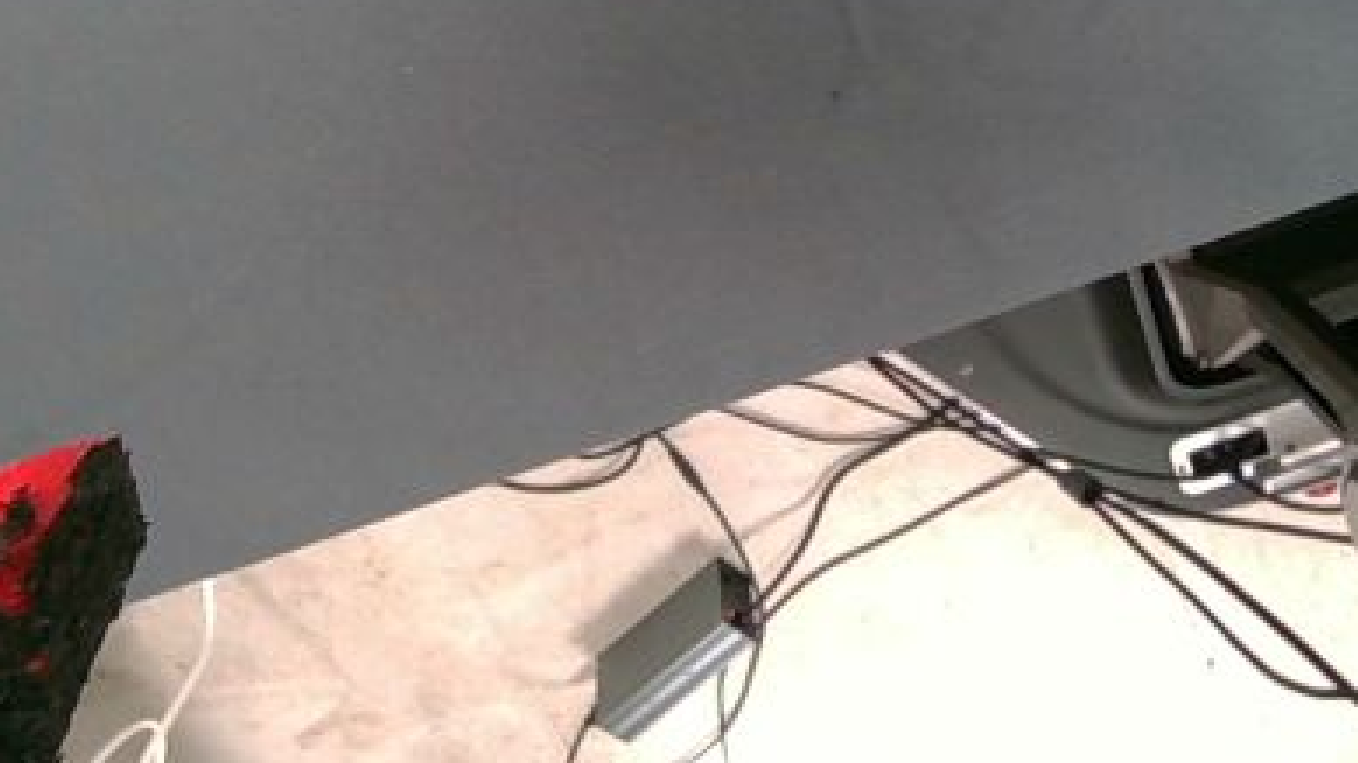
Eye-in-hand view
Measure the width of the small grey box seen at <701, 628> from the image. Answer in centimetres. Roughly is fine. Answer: Approx. 10 centimetres
